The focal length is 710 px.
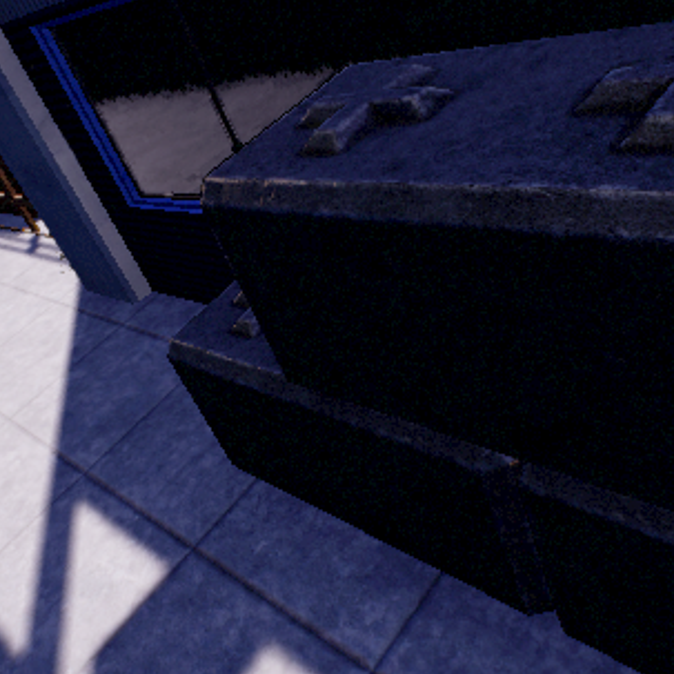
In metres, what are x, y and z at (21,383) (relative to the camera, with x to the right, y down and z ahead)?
(-2.77, 0.40, 5.90)

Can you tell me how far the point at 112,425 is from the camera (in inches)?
196

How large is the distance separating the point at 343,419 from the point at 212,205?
3.32 ft

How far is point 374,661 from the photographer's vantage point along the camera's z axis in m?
3.06

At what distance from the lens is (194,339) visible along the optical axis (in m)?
3.59

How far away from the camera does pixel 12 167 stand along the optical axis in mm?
6059

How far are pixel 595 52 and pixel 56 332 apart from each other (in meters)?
5.54

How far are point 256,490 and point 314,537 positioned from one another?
1.73 ft

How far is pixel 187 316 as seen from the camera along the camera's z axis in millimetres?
5828

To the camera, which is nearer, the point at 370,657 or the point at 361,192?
the point at 361,192

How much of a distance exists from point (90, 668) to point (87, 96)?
12.6ft

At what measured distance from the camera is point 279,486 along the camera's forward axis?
3.89m

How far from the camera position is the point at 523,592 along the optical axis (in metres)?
2.88

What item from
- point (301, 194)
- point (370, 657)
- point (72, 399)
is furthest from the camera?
point (72, 399)

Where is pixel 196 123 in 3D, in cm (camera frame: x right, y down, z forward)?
(-93, -139, 449)

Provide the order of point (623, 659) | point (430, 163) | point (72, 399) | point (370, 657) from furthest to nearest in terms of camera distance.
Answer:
1. point (72, 399)
2. point (370, 657)
3. point (623, 659)
4. point (430, 163)

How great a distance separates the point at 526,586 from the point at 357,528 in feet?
3.23

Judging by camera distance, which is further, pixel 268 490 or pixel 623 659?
pixel 268 490

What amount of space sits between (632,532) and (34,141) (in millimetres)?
5051

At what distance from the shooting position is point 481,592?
3166 millimetres

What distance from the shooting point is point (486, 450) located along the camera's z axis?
8.11ft

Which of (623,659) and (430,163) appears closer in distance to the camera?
(430,163)

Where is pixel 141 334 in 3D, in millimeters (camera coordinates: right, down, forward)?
(-1686, -23, 5859)
